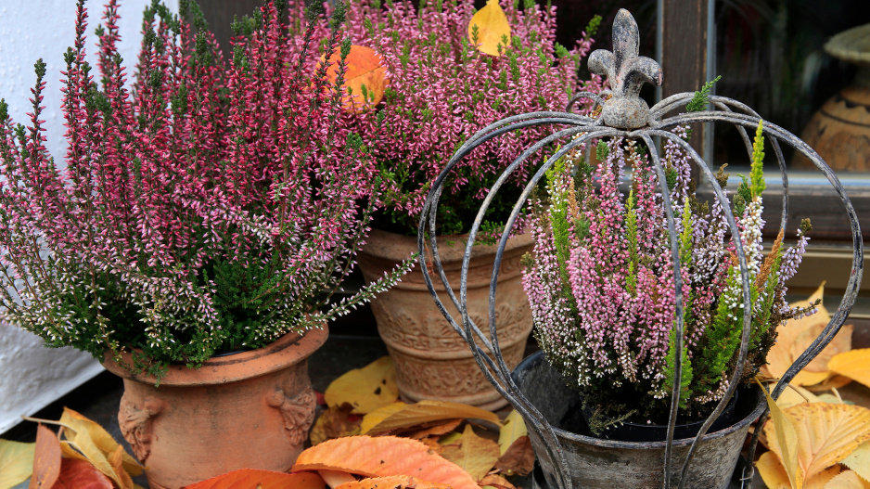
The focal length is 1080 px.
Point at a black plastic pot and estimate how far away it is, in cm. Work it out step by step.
Pixel: (660, 430)
Opposite edges: (568, 430), (733, 420)
Apparent span = √((733 - 568)² + (430 - 420)²) = 165 px
Real span ≈ 11.2 cm
Depth = focal length × real span / apparent span = 1080 × 11.2 / 165 = 73.3 cm
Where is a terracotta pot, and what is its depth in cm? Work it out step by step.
Pixel: (433, 333)
Opposite edges: (411, 237), (491, 409)
Apparent span = √((491 - 411)² + (409 - 237)²) = 190 px
Real span ≈ 16.4 cm
Depth = focal length × real span / apparent span = 1080 × 16.4 / 190 = 93.2 cm
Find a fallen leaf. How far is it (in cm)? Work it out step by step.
Pixel: (419, 416)
Opposite edges: (360, 425), (493, 414)
Apparent span = √((493 - 360)² + (425 - 414)²) = 133 px
Real span ≈ 11.0 cm
Depth = focal length × real span / apparent span = 1080 × 11.0 / 133 = 89.3 cm
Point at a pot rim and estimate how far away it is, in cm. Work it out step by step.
Pixel: (646, 443)
Opposite edges: (514, 369), (753, 421)
Apparent span = √((753 - 514)² + (421 - 369)²) = 245 px
Real span ≈ 15.8 cm
Depth = focal length × real span / apparent span = 1080 × 15.8 / 245 = 69.6 cm
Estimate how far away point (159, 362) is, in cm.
78.5
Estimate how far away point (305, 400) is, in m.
0.856
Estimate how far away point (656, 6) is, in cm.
102.3
